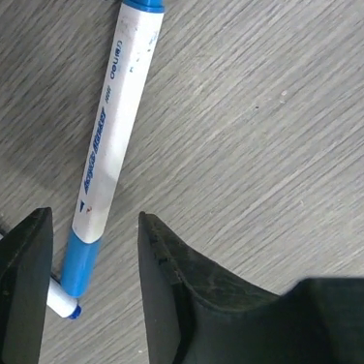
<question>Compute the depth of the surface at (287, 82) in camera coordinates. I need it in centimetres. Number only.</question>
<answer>15.0</answer>
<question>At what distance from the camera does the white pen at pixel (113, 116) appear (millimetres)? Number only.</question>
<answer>135</answer>
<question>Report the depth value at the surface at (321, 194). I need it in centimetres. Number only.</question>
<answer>17.9</answer>
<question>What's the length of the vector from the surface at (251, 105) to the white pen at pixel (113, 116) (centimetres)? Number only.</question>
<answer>4.9</answer>
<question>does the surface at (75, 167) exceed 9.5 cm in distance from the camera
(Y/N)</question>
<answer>Y</answer>
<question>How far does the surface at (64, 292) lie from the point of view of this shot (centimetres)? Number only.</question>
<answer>17.4</answer>
